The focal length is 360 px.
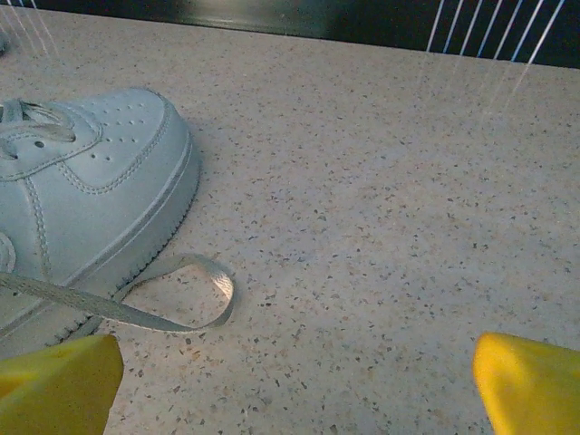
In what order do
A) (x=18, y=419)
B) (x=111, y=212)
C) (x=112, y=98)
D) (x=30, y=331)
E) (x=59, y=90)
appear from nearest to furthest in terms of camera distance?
(x=18, y=419) < (x=30, y=331) < (x=111, y=212) < (x=112, y=98) < (x=59, y=90)

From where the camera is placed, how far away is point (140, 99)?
0.225 metres

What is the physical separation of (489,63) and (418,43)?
0.264 ft

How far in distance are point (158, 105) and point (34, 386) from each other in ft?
0.637

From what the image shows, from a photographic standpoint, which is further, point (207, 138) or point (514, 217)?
point (207, 138)

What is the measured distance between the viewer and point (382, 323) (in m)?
0.181

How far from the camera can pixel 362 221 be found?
0.227 m

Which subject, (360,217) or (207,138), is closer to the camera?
(360,217)

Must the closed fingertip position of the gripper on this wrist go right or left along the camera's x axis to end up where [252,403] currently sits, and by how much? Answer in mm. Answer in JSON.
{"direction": "left", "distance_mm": 18}

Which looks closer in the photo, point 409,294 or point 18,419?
point 18,419

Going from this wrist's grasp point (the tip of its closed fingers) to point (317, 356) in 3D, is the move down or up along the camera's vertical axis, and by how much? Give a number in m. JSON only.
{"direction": "down", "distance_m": 0.030}

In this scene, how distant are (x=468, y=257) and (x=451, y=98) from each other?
0.624 feet

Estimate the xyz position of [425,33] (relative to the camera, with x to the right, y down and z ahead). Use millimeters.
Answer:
(150, -209, 392)

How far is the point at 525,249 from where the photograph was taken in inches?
8.48

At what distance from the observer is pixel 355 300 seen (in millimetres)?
190

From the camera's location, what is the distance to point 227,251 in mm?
209

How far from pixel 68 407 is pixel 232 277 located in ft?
0.407

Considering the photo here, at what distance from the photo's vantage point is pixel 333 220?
0.227 m

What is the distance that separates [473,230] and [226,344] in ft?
0.543

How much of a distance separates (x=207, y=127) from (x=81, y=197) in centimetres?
14.2

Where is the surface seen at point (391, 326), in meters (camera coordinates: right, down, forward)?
(0.051, 0.054, 0.180)

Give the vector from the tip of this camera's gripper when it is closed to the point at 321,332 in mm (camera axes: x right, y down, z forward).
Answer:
(14, 21, 85)

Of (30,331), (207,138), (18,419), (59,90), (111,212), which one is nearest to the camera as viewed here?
(18,419)

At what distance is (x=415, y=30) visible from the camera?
0.391 meters

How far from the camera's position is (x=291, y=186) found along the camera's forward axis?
24.7 centimetres

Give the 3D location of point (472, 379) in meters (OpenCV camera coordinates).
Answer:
(0.084, 0.074, 0.164)

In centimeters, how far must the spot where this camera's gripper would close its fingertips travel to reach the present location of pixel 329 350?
8.5
